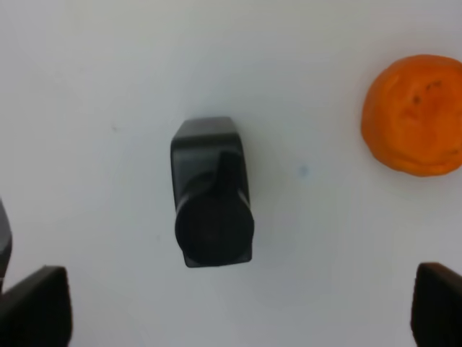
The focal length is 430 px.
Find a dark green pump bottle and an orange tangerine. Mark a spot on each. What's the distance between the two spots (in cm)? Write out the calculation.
Dark green pump bottle: pixel (213, 196), depth ~ 17.4 cm
Orange tangerine: pixel (413, 115), depth ~ 24.9 cm
Gap across the image ~ 11.8 cm
Depth gap = 24.9 - 17.4 = 7.5 cm
Straight-line distance = sqrt(gap across the image**2 + depth gap**2) = sqrt(11.8**2 + 7.5**2) = 14.0 cm
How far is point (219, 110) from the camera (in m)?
0.292
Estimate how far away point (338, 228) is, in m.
0.316
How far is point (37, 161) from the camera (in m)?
0.292
